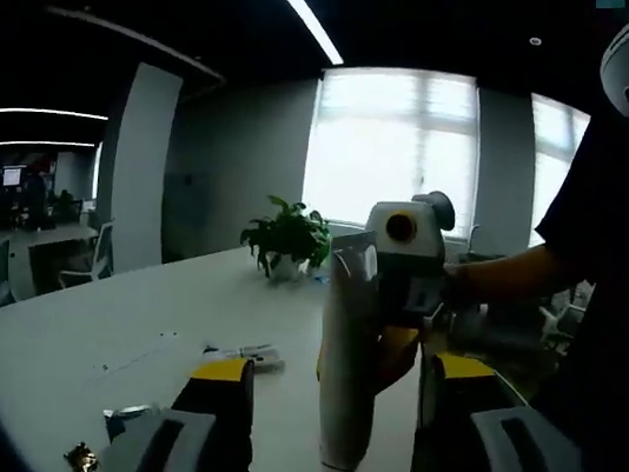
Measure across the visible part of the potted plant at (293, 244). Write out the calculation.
Physical size ≈ 33.5 cm
Opposite edges: (259, 219), (319, 264)
Size in pixels = √((319 - 259)² + (264 - 219)²) = 75 px
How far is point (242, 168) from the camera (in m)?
2.768
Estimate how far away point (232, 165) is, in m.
2.796
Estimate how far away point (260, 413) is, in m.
0.341
